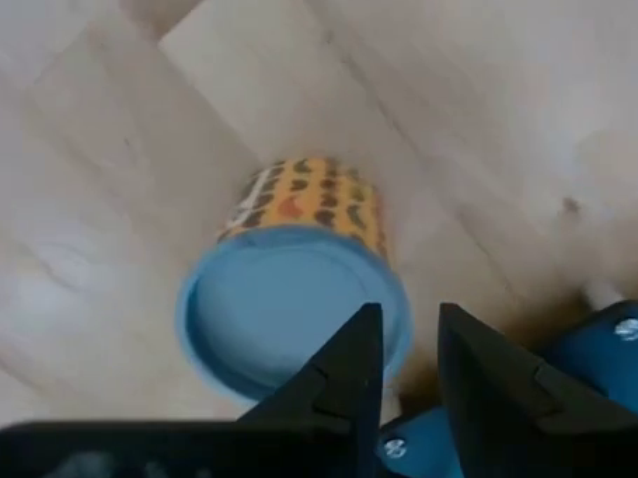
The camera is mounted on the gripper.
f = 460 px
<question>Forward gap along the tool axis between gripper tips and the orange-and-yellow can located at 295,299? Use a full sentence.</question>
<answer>Projected onto the approach axis, the distance from the fingertips to the orange-and-yellow can located at 295,299 comes to 16 mm.</answer>
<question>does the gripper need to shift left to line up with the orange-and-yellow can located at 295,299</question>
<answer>Yes</answer>
